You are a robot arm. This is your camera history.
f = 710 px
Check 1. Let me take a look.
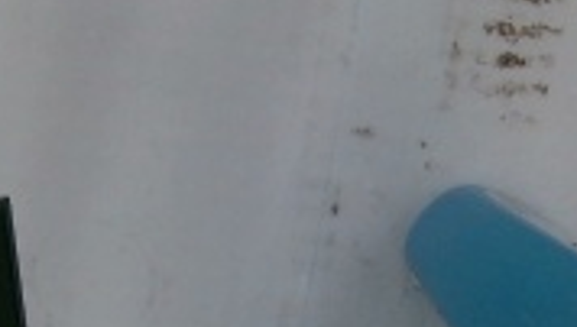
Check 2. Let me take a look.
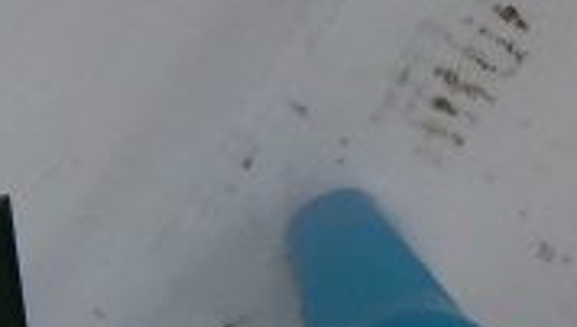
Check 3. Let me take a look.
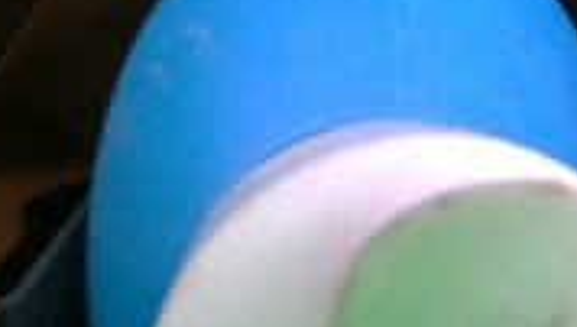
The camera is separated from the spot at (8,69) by 21 centimetres.
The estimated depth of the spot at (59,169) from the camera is 20 centimetres.
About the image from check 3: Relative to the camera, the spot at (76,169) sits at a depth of 21 centimetres.
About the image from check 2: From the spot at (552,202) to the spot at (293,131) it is 12 centimetres.
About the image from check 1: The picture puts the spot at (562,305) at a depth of 15 centimetres.
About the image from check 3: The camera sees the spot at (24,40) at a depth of 21 centimetres.
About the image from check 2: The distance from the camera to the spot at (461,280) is 31 centimetres.
